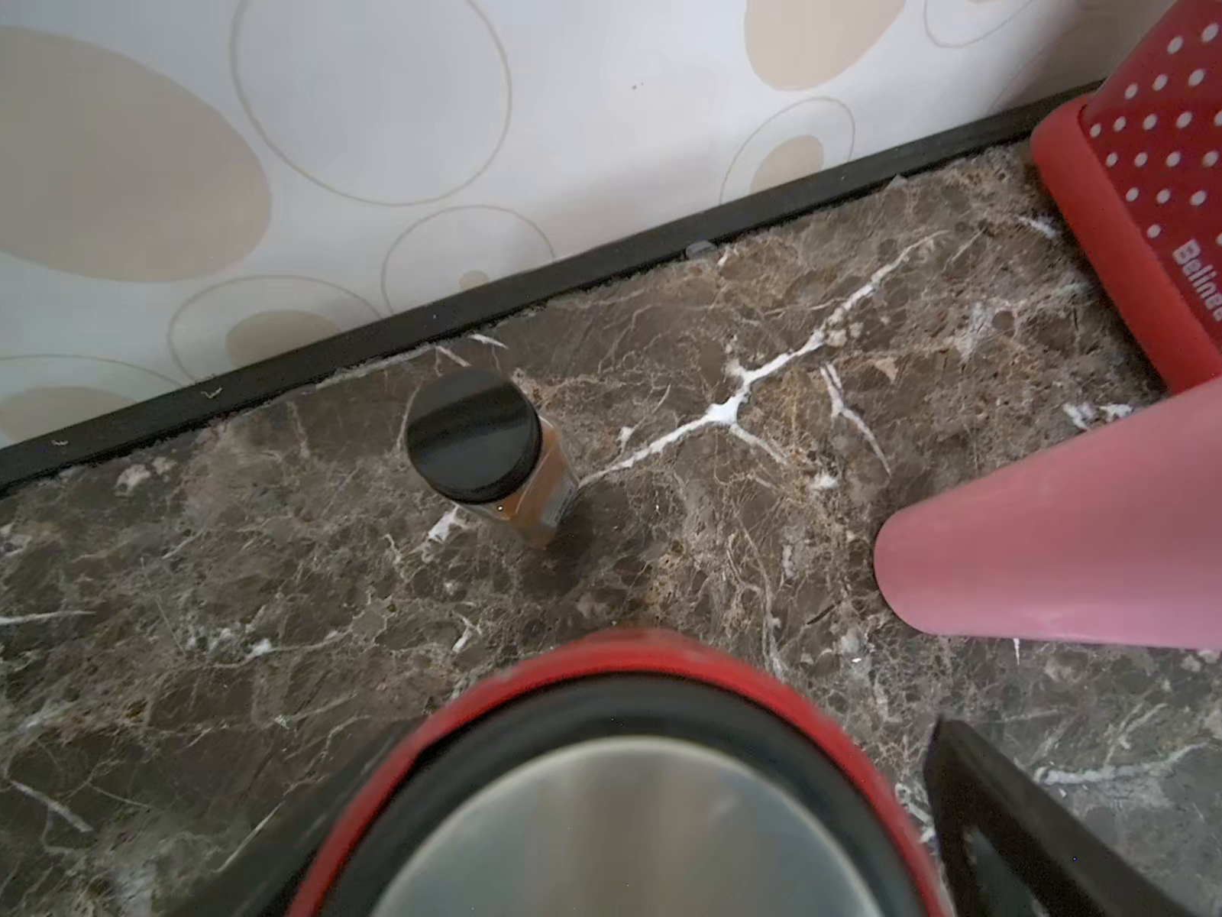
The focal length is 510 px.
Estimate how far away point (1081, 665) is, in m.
0.273
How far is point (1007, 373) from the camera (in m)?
0.315
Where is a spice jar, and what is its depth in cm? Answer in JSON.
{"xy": [477, 445], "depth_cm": 17.0}
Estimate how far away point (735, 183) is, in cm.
34.8
